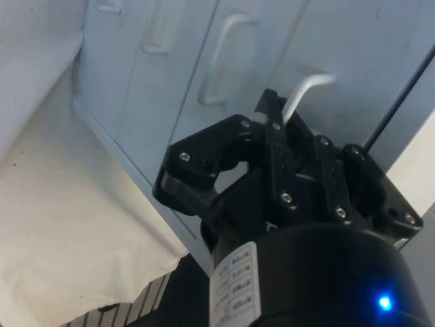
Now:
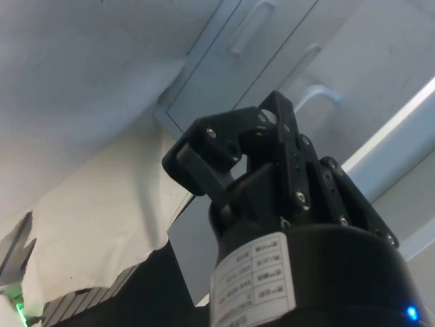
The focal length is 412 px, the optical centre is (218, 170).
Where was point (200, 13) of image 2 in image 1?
out of view
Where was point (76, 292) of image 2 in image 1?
[99, 310]
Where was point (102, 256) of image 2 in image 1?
[108, 271]
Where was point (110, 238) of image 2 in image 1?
[107, 251]
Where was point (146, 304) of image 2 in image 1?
[188, 315]
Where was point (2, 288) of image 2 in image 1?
out of view
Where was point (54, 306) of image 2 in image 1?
[79, 326]
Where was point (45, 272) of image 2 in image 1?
[38, 295]
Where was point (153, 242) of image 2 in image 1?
[172, 250]
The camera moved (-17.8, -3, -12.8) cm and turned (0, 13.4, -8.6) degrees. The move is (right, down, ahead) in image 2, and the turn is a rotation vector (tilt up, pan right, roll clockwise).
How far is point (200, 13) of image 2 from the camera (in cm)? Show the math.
Match in image 1: out of view, so can't triangulate
Estimated depth: about 48.3 cm
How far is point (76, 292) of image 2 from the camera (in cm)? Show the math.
Match in image 1: (99, 310)
Lens distortion: small
Without the rotation = (99, 310) rotated by (0, -13.4, 8.6) degrees = (-38, 296)
Disparity in x = -38 - 76 = -114 px
Pixels from centre = -38 - 218 = -256 px
Depth = (focal length * move right - pixels from centre * move ahead) / disparity = (412 * (-17.8) - (-256) * (-12.8)) / (-114) = (-7333.6 - 3276.8) / (-114) = -10610.4 / (-114) = 93.1 cm
